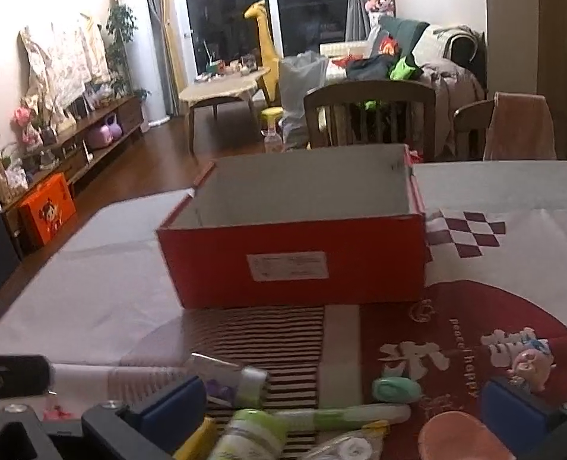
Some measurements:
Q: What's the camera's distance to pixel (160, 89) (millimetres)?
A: Roughly 4858 mm
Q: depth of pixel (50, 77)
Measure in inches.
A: Roughly 126.5 in
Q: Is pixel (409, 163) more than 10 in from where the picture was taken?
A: Yes
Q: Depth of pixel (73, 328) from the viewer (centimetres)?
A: Roughly 51.7 cm
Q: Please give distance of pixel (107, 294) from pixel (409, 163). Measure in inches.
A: Roughly 17.1 in
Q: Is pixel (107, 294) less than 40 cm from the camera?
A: No
